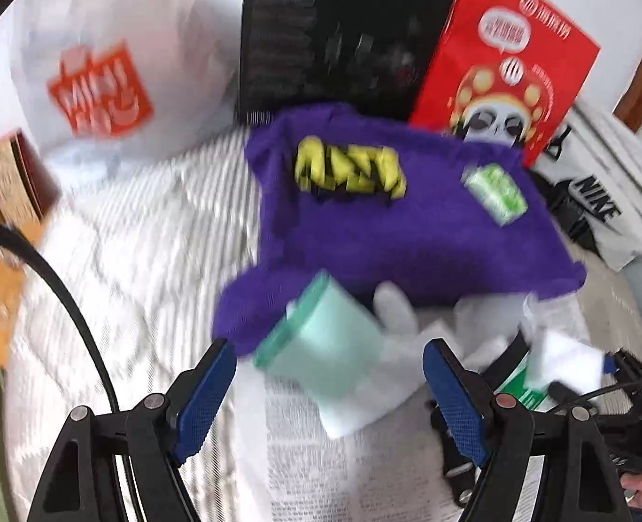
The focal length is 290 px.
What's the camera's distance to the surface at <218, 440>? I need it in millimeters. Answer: 156 millimetres
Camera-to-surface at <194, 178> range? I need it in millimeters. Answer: 274 millimetres
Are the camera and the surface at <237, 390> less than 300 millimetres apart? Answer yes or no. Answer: yes
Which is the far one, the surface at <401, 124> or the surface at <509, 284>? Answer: the surface at <401, 124>
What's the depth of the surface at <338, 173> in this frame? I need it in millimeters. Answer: 268 millimetres
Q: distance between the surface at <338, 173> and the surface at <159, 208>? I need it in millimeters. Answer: 180 millimetres
